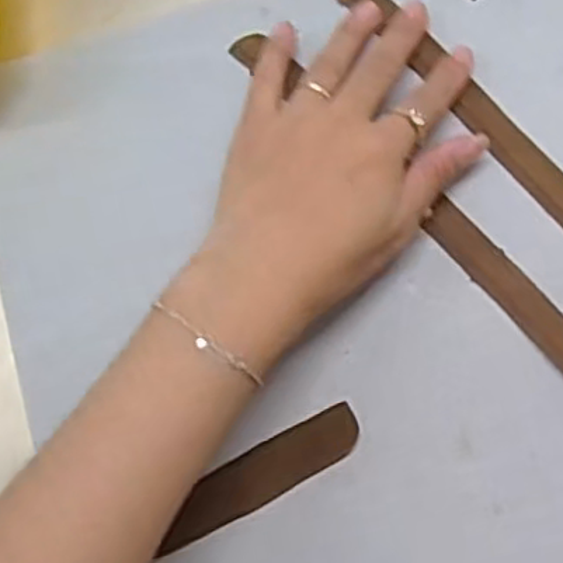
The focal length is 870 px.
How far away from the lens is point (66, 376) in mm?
411

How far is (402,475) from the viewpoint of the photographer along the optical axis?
1.255 ft

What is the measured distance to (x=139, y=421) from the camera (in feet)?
1.087

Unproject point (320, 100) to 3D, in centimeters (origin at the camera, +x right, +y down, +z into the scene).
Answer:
(1.8, -8.0, 38.0)

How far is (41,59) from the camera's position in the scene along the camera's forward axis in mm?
441

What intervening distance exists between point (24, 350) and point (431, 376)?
18.2cm

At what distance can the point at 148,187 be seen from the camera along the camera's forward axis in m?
0.422

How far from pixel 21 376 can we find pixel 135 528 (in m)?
0.122

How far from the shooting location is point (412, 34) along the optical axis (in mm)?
404

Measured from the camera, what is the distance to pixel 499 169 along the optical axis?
0.394 m

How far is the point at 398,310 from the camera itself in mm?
394

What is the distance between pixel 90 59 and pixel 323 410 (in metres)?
0.204

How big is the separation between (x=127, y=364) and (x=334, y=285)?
85 mm

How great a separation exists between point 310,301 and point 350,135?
71 mm

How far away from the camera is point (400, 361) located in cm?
39.0

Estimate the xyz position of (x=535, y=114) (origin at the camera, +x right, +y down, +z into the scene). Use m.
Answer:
(0.120, -0.079, 0.398)

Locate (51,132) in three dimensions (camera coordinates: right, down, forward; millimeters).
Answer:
(-107, -72, 432)
